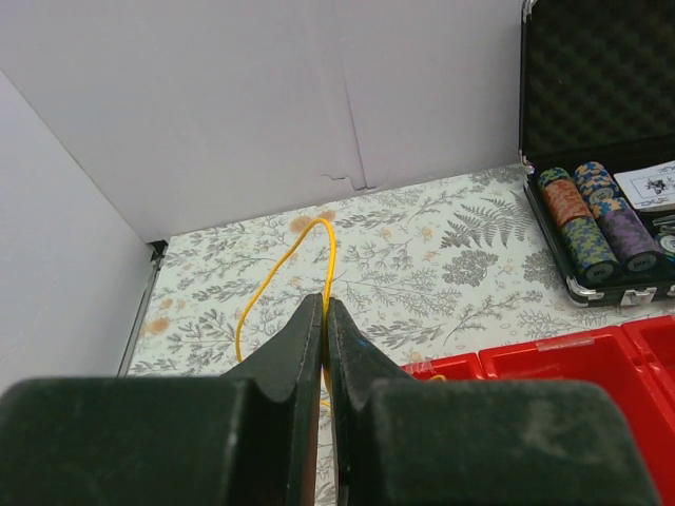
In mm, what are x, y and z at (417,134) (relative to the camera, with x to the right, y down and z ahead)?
(129, -180, 606)

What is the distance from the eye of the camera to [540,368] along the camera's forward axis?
36.5 cm

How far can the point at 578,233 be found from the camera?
460 mm

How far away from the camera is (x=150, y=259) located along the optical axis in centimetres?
74.1

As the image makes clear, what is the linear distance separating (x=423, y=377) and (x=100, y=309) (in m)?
0.474

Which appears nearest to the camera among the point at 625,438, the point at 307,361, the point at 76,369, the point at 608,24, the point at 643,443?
the point at 625,438

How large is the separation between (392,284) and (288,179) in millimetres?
246

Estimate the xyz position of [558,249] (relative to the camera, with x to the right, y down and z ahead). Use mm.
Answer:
(261, -9, 467)

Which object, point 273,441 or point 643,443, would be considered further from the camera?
point 643,443

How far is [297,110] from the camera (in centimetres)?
57.3

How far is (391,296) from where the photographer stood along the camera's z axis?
521mm

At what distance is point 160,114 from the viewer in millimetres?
566

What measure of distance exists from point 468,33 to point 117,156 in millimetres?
514

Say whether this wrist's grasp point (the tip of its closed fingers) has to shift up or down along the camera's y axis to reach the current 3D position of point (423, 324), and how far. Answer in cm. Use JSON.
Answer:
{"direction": "down", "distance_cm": 6.1}

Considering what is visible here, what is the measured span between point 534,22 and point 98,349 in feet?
2.269

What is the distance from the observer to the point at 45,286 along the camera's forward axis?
20.00 inches

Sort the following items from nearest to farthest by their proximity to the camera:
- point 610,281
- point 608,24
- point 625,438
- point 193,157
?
point 625,438
point 610,281
point 608,24
point 193,157

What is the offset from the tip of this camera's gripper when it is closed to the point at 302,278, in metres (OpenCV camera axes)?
(-0.036, 0.013, 0.428)

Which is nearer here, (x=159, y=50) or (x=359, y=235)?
(x=159, y=50)

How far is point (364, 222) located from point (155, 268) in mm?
384

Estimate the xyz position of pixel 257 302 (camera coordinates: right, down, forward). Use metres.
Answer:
(-0.098, 0.062, 0.568)

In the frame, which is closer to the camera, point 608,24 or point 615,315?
point 615,315

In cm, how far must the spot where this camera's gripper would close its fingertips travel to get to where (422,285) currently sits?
39.0

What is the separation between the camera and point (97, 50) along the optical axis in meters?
0.502

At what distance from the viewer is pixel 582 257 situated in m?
0.444

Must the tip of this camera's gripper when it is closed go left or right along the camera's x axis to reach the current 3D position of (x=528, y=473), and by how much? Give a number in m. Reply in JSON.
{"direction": "right", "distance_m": 0.016}

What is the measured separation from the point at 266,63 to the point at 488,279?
0.389m
